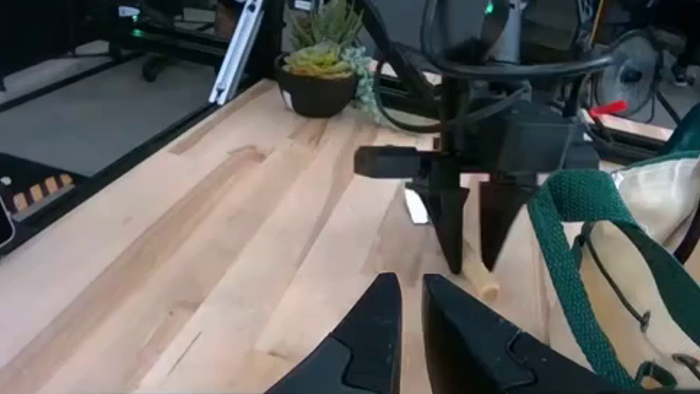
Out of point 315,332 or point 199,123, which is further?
point 199,123

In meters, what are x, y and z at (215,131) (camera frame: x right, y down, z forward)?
(-0.143, -0.070, 0.515)

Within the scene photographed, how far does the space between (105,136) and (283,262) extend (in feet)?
6.865

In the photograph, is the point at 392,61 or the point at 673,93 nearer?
the point at 392,61

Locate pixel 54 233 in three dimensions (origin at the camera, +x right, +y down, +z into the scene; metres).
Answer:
(-0.214, 0.027, 0.352)

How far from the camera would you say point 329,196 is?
438 mm

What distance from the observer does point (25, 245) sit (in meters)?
0.338

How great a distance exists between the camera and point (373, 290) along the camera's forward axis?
0.312ft

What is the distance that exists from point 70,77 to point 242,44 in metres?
2.495

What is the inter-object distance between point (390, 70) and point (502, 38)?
0.387 meters

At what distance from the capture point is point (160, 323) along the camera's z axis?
0.972 feet

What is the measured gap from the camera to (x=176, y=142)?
485 mm

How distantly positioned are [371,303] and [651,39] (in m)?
3.459

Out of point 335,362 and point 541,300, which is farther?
point 541,300

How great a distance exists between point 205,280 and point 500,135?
0.717 feet

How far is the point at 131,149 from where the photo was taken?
0.464 metres

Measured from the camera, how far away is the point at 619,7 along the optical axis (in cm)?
317.1

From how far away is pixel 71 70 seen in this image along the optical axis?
2730mm

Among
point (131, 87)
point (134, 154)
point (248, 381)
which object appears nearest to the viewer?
point (248, 381)

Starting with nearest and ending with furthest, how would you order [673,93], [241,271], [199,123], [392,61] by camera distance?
1. [241,271]
2. [199,123]
3. [392,61]
4. [673,93]

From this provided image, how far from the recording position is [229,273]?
1.114 ft

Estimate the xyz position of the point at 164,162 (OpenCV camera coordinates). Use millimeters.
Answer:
(-172, -31, 451)

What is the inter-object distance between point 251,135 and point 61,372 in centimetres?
30.7
